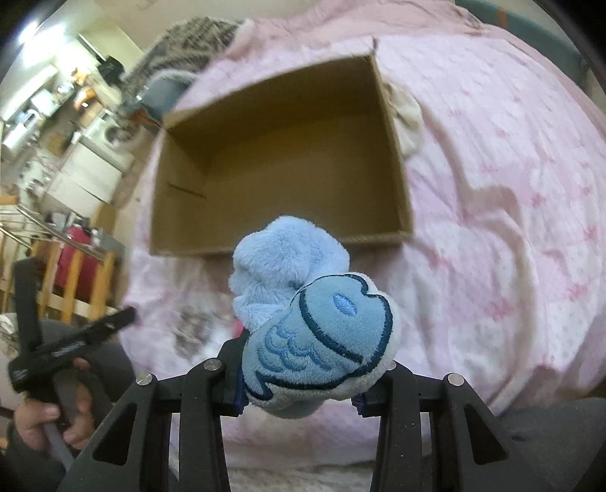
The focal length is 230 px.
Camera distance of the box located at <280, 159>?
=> It's about 28.7 cm away.
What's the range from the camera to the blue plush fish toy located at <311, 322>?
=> Close to 7.1 cm.
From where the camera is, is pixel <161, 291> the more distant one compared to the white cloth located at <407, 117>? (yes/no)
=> Yes.
